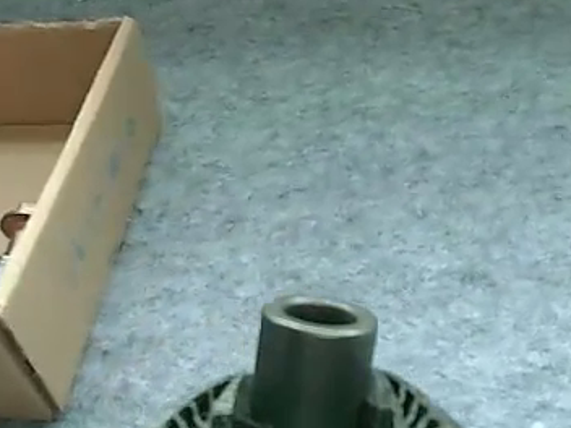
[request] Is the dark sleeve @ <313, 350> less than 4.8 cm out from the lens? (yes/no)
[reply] No.
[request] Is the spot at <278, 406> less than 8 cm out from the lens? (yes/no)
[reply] No.
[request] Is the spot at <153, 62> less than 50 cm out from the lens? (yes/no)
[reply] Yes.
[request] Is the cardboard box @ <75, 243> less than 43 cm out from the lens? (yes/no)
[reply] Yes.
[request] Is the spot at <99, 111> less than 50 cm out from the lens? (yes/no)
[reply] Yes.
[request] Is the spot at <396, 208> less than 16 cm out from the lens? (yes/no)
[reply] No.
